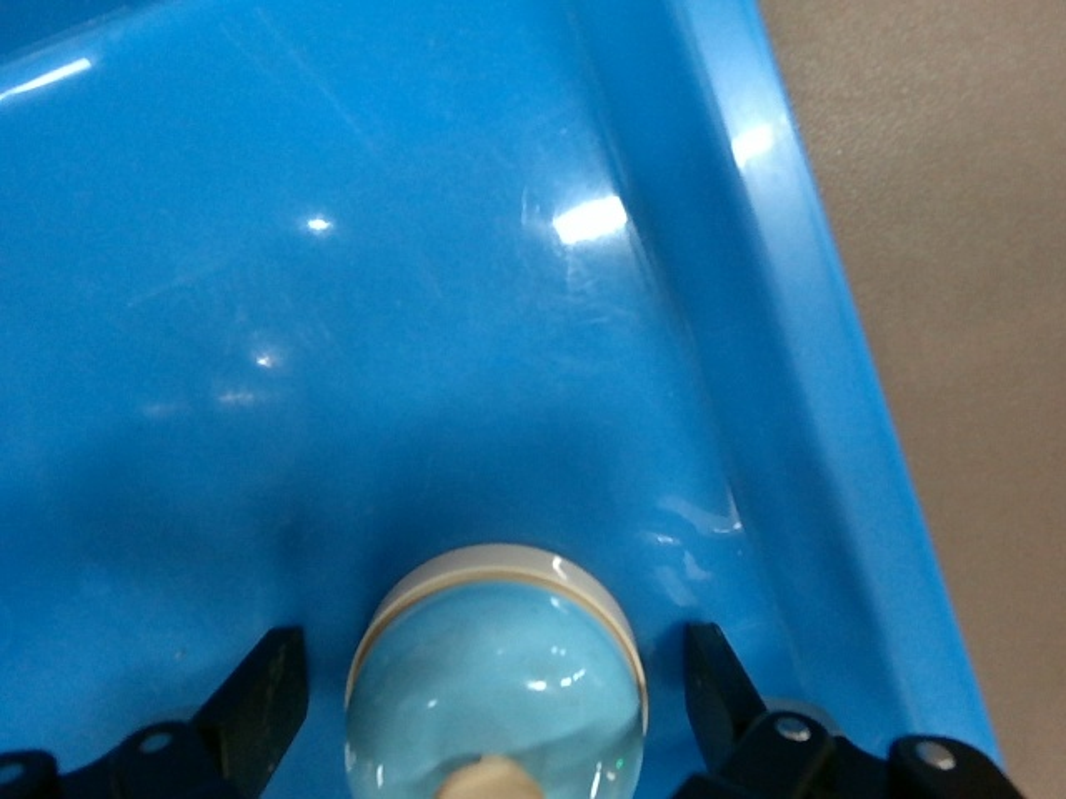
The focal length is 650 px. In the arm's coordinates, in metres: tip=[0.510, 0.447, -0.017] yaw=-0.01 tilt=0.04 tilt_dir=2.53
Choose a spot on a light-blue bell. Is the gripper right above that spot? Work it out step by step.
Light-blue bell: at (495, 683)
Spot straight below the gripper: (494, 636)
Gap right in the picture ≈ 0.005 m
Gap up in the picture ≈ 0.013 m, ignoring height (the point only appears below the landing spot because of the viewpoint)
Picture right, in the arm's axes = (cos(yaw), sin(yaw)) = (cos(-0.01), sin(-0.01)) = (1.000, -0.010)
Picture up, in the arm's axes = (-sin(yaw), cos(yaw)) = (0.010, 1.000)
Move = gap right × picture right + gap up × picture up = 0.005 × (1.000, -0.010) + 0.013 × (0.010, 1.000) = (0.005, 0.013) m
New position = tip + move = (0.510, 0.447) + (0.005, 0.013) = (0.515, 0.460) m
Distance to move = √(0.005² + 0.013²) = 0.014 m
Lined up (within 0.02 m)? 0.014 < 0.02, so yes
